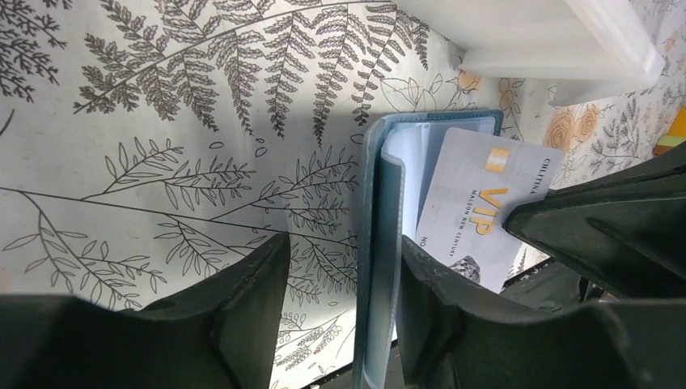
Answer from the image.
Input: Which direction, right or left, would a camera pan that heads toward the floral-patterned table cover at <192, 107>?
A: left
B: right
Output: A
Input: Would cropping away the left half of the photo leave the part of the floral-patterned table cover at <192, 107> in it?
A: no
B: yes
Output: A
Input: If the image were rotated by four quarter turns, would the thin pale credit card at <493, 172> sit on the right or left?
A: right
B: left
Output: A
